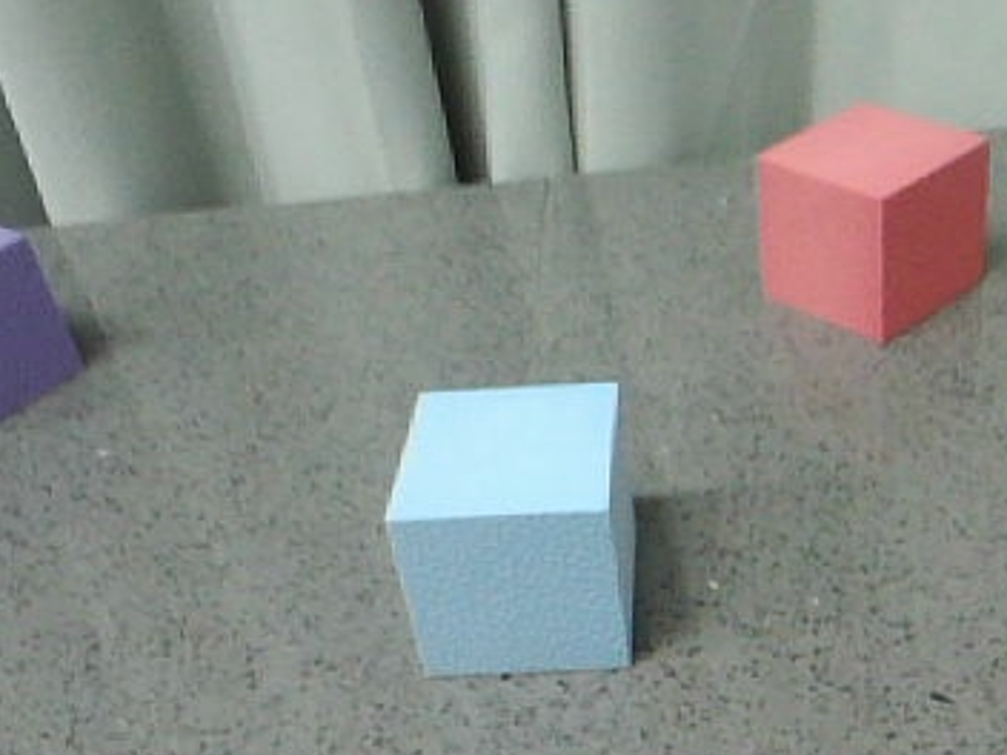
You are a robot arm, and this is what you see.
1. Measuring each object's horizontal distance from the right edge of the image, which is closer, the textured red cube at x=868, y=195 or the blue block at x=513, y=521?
the textured red cube
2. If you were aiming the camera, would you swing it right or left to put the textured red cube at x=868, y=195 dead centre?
right
